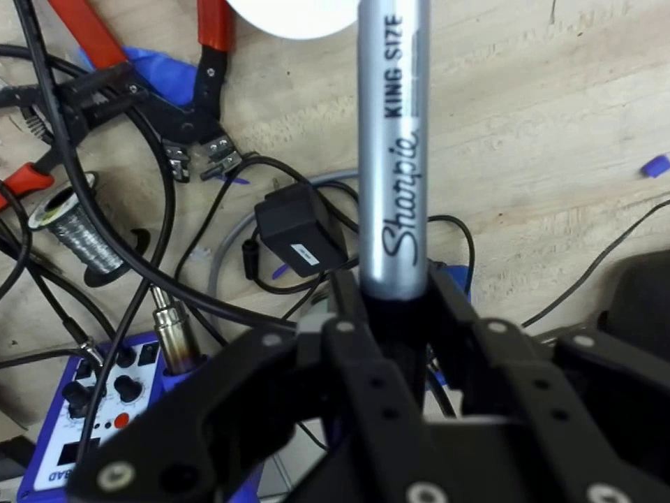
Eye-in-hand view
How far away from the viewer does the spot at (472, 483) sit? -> The camera is 0.084 m from the spot at (472, 483).
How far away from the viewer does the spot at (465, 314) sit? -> The camera is 0.143 m from the spot at (465, 314).
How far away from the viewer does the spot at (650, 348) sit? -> The camera is 0.376 m from the spot at (650, 348).
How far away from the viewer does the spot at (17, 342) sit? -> The camera is 0.436 m from the spot at (17, 342).
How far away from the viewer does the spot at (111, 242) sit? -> The camera is 0.274 m from the spot at (111, 242).
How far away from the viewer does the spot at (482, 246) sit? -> The camera is 0.399 m from the spot at (482, 246).
